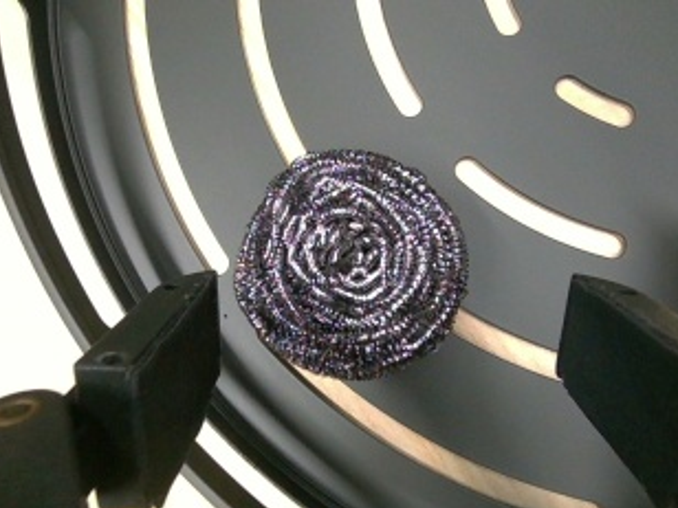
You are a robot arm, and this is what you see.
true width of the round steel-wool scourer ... 55 millimeters
